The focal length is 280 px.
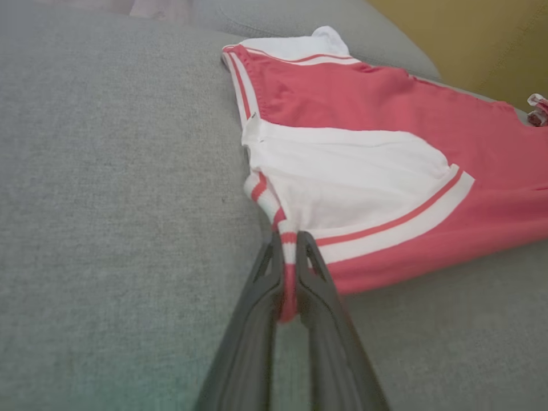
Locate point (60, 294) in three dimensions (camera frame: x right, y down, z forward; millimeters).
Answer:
(-80, 34, 105)

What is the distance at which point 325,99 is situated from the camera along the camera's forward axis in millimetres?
227

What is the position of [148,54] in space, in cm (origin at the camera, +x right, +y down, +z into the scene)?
(-10.1, -12.1, 23.1)

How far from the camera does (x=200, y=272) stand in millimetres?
124

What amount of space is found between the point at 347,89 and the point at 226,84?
105mm

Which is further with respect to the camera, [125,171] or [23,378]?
[125,171]

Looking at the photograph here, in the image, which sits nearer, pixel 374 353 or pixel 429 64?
pixel 374 353

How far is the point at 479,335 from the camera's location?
0.14m

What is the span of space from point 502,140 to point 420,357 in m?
0.28

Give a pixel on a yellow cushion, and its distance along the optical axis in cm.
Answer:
[494,39], 60.0 cm

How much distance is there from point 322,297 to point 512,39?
0.82 metres

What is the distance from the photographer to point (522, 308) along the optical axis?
0.16 meters

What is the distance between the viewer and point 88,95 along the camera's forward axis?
6.98 inches

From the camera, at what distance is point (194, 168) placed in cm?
15.8

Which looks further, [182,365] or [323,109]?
[323,109]

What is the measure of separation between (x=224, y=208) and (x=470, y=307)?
15.1 centimetres

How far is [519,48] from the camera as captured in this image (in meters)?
0.58

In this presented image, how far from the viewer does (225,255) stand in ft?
0.43
